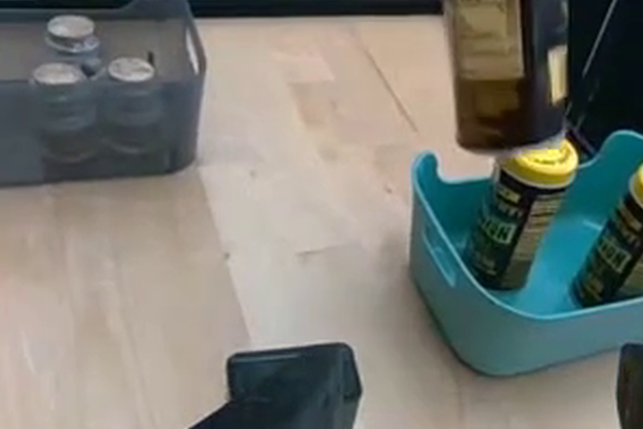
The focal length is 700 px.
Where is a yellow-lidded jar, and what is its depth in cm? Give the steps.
Pixel: (501, 3)
Opposite edges: (444, 8), (565, 0)
Apparent span = sqrt((565 - 444)**2 + (8 - 0)**2) = 121 px
Actual span ~ 4.7 cm
Distance = focal length * actual span / apparent span = 700 * 4.7 / 121 = 27.2 cm
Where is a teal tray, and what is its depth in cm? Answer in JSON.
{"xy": [585, 323], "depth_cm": 39.3}
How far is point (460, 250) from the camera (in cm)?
49.2
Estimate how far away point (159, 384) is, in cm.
38.3
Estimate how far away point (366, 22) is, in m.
0.711
